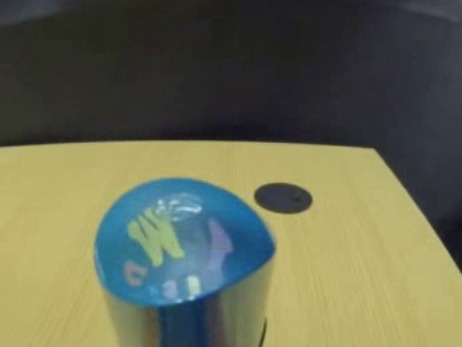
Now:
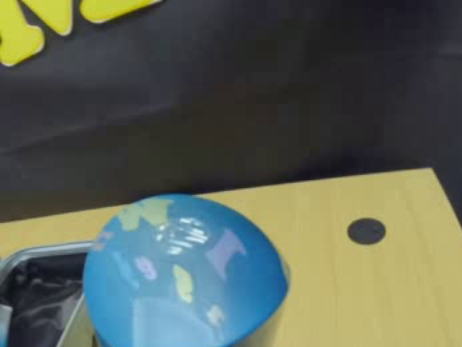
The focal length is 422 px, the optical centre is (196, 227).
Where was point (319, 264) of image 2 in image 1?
hidden
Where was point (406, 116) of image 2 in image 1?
[350, 63]
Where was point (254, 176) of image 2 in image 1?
[138, 121]
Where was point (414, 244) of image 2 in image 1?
[347, 216]
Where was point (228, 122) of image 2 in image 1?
[119, 43]
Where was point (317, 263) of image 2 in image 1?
hidden
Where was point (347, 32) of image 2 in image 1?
out of view
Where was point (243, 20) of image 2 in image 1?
out of view
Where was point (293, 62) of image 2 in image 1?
out of view
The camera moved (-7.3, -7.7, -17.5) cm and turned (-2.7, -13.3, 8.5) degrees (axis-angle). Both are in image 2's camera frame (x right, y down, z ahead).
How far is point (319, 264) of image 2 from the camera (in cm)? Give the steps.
In image 1: hidden, so can't triangulate
Estimated depth ≈ 51.1 cm
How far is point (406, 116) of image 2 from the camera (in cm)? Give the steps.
In image 1: (350, 63)
Lens distortion: too large to triangulate
Estimated depth ≈ 53.4 cm
